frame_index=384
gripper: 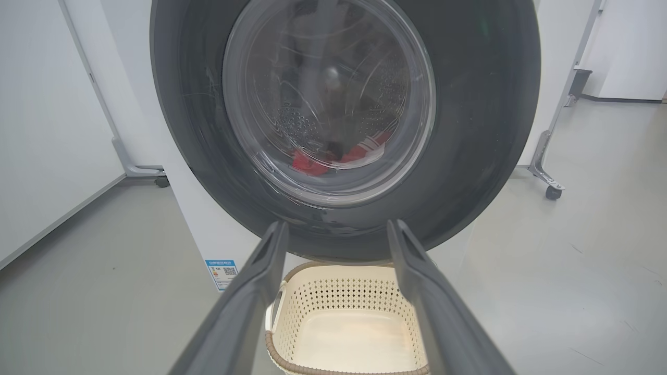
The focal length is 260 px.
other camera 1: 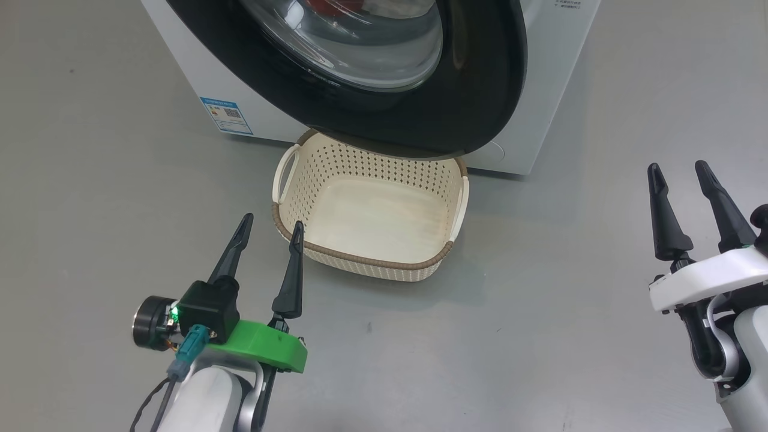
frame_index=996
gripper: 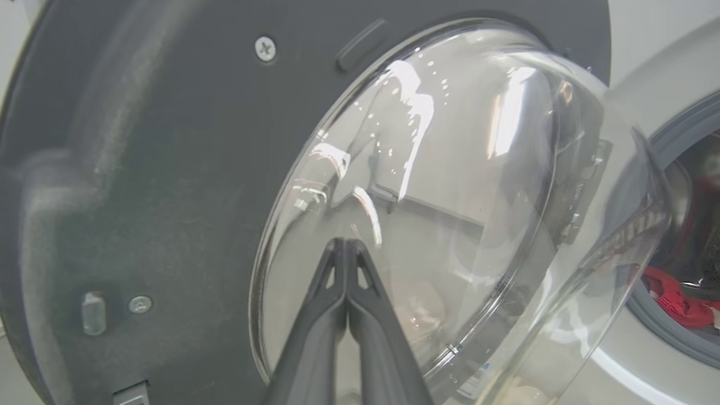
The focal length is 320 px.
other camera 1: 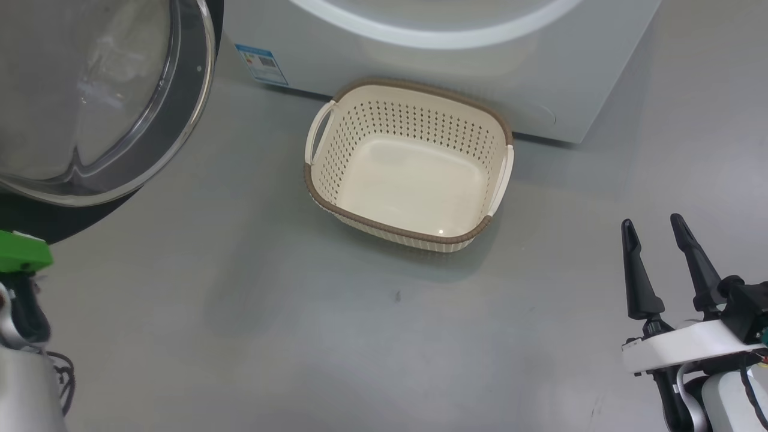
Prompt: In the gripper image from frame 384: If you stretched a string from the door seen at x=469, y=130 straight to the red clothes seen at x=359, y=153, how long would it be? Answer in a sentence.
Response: I get 187 mm.

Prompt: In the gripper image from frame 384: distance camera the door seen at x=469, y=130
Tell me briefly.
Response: Roughly 331 mm.

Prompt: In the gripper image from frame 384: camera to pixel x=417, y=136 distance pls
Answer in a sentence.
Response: The camera is 406 mm from pixel x=417, y=136.

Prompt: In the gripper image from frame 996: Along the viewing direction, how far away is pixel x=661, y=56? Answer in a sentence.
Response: The camera is 321 mm from pixel x=661, y=56.

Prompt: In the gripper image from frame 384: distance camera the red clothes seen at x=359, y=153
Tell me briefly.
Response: Somewhere near 465 mm.

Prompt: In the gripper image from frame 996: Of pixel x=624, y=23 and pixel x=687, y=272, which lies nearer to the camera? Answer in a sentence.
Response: The nearer one is pixel x=624, y=23.

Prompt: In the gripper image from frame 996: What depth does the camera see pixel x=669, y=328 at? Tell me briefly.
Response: Roughly 377 mm.

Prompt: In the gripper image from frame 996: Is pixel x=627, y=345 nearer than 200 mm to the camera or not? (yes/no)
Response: No

